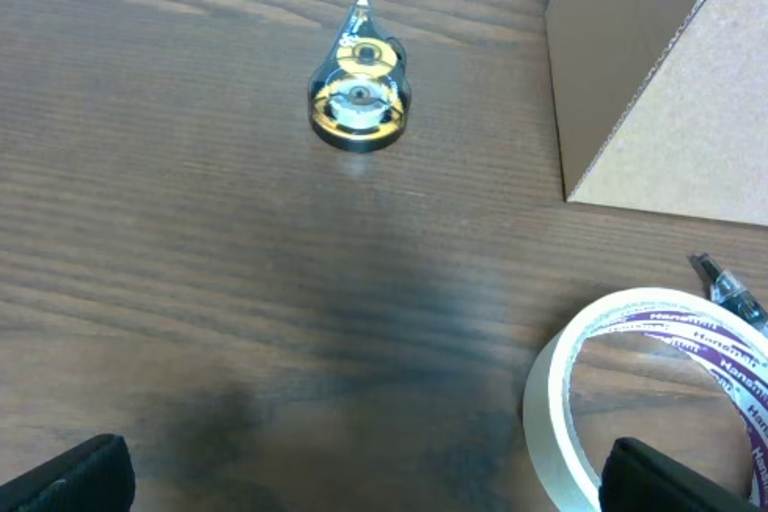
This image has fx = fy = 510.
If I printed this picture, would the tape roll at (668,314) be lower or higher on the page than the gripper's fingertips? Higher.
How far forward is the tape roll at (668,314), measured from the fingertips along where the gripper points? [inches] 3.5 in.
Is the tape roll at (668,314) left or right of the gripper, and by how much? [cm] Right: 11.0 cm.
